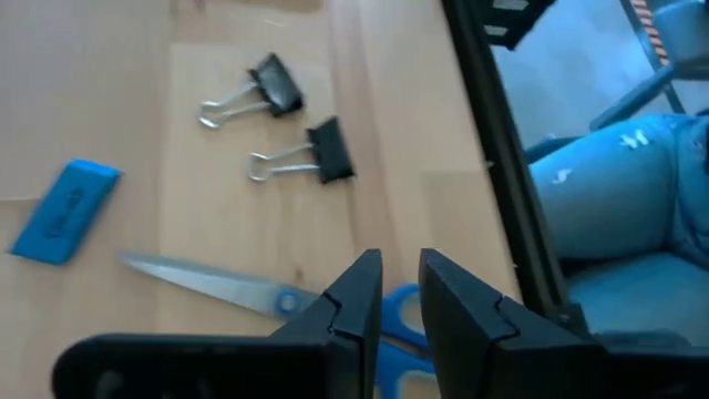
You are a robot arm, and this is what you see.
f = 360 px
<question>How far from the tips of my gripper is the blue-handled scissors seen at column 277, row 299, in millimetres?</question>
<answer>~82 millimetres</answer>
